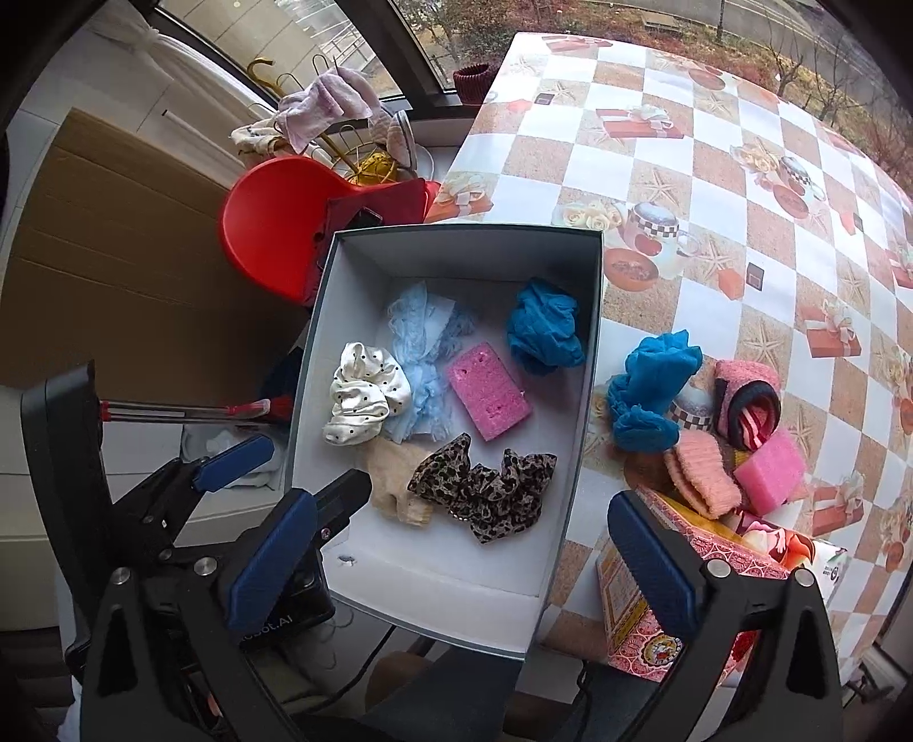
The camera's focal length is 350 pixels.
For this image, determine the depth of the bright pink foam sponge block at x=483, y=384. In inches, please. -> approximately 11.1 in
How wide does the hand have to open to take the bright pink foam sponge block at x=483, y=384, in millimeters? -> approximately 44 mm
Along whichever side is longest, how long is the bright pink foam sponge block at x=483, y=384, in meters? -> approximately 0.072 m
